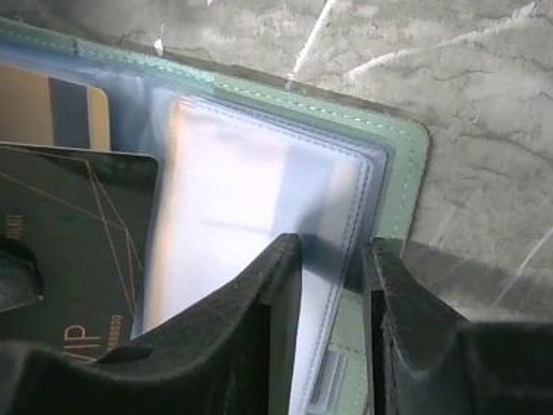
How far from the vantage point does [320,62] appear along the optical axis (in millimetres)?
142

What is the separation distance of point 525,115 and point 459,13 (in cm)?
2.8

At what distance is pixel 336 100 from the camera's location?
14.5cm

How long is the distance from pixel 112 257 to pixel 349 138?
7.7 cm

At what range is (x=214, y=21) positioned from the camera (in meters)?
0.150

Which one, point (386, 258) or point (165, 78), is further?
point (165, 78)

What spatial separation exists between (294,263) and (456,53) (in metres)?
0.065

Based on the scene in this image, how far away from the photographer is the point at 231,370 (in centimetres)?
8.0

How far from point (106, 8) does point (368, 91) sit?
7.7 cm

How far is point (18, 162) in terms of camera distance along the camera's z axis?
15.1 centimetres

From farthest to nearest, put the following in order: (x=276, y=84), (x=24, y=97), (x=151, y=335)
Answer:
(x=24, y=97)
(x=276, y=84)
(x=151, y=335)

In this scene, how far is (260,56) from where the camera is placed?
14.9cm

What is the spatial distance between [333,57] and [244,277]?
0.060m

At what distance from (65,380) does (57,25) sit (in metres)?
0.152

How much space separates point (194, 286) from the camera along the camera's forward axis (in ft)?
0.583

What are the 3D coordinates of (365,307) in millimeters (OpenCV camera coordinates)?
(24, 27, 154)

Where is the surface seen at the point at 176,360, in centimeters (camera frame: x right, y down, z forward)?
(-1.2, 1.9, 7.6)

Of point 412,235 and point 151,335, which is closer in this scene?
point 151,335

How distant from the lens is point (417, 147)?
14.0 centimetres

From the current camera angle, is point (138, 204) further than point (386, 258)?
Yes

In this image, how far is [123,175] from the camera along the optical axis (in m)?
0.163

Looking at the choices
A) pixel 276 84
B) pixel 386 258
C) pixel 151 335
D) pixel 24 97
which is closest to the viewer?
pixel 151 335

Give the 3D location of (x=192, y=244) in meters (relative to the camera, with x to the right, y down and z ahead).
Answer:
(-0.024, 0.010, 0.172)
